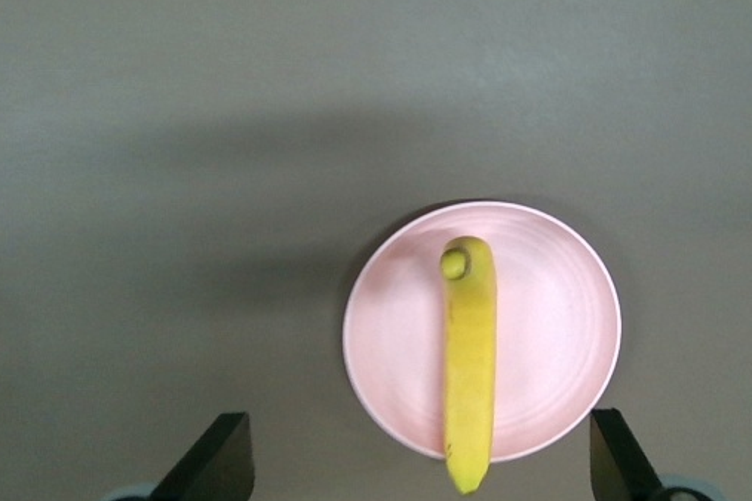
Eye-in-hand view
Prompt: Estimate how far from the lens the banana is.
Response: Approximately 36.5 cm.

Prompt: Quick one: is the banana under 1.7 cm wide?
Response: No.

